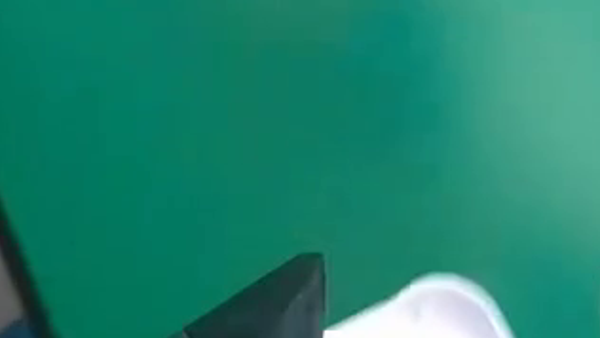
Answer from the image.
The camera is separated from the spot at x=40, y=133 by 40.7 cm.
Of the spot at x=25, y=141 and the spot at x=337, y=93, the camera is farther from the spot at x=25, y=141.
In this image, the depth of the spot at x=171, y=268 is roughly 36.1 cm.
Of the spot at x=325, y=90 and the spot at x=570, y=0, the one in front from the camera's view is the spot at x=570, y=0.
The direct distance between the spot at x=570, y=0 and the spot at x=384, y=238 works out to 15.4 cm.
